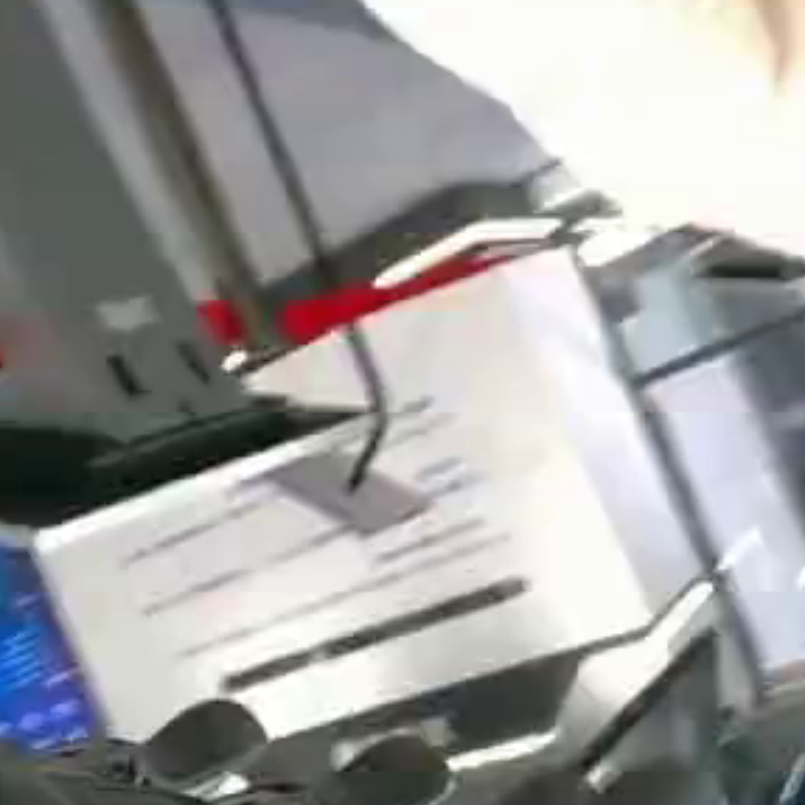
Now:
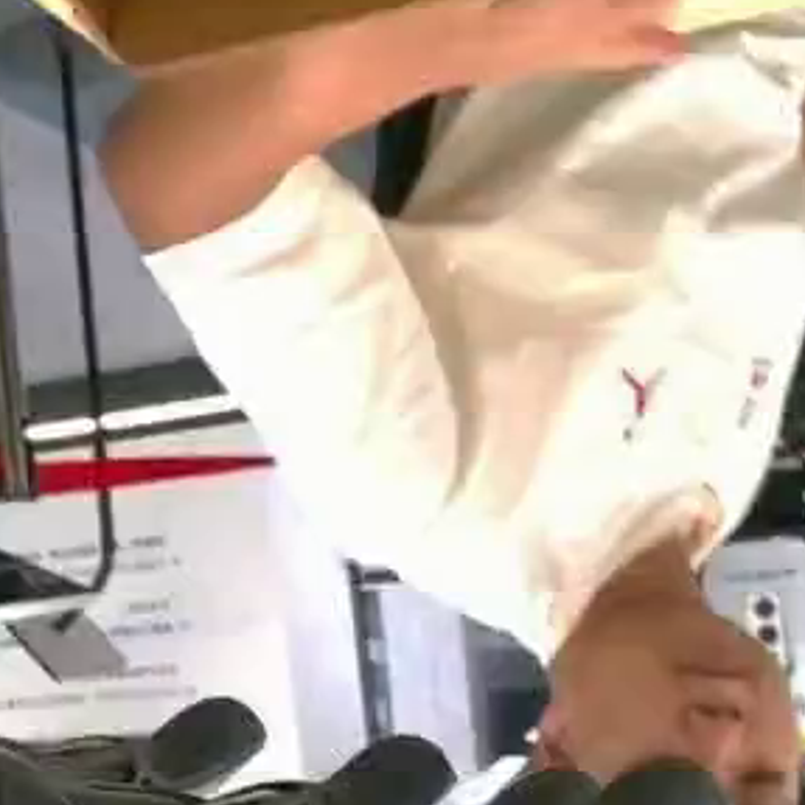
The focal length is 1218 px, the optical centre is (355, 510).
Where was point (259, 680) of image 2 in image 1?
[569, 514]
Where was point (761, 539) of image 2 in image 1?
out of view
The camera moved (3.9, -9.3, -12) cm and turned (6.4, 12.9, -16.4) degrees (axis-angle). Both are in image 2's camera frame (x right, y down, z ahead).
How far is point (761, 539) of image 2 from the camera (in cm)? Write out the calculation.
Same point in image 1: out of view, so can't triangulate
Estimated depth ~ 187.5 cm
